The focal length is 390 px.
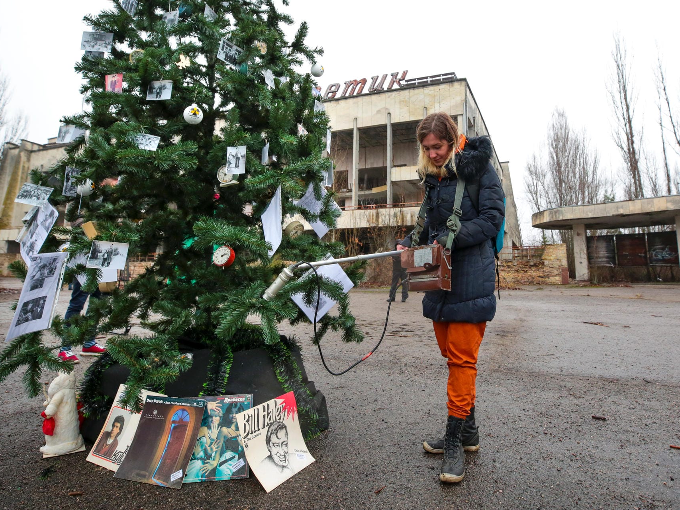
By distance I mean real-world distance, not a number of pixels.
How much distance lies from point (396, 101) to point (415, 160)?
19.8 ft

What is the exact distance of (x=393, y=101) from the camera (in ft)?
96.0

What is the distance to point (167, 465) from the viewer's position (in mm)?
1775

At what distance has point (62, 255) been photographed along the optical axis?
70.4 inches

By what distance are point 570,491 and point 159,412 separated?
6.41ft

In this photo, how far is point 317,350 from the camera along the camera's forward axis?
4.94 metres

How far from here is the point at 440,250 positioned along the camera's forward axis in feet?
6.47

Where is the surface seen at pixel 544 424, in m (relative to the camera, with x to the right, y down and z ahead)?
(1.33, 1.10, 2.58)

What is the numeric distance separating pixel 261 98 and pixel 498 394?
2.83m

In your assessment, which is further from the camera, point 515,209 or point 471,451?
point 515,209

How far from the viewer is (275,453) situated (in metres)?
1.92

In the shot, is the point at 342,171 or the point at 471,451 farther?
the point at 342,171

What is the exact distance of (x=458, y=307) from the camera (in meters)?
2.08

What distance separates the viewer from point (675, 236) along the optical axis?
805 inches

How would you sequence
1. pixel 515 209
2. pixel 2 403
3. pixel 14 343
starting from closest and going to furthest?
1. pixel 14 343
2. pixel 2 403
3. pixel 515 209

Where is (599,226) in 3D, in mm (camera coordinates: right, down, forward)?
(14634, -1631, 22566)

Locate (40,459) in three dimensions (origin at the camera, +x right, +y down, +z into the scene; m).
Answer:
(-1.57, 1.07, 1.95)

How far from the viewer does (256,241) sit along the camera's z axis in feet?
6.28

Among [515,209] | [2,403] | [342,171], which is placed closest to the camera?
[2,403]

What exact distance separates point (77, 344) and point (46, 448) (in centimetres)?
69

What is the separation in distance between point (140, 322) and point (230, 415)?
92cm

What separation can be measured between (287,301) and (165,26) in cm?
182
